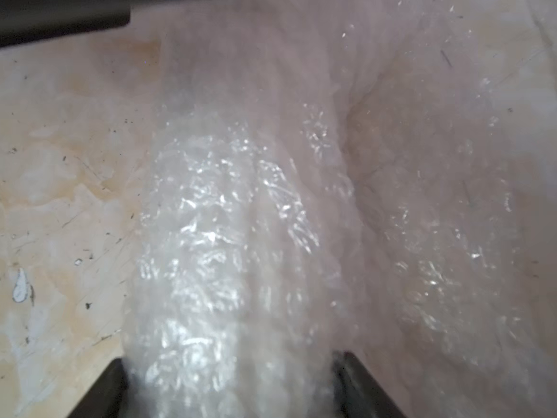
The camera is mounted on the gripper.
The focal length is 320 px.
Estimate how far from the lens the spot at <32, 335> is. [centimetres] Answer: approximately 14.0 cm
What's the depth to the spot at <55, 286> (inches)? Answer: approximately 5.8 in
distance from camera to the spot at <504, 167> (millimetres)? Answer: approximately 156 mm
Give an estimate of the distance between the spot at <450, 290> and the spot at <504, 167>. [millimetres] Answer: approximately 58 mm
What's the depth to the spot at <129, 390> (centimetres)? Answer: approximately 8.2 cm
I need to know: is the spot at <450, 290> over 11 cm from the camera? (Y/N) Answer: Y
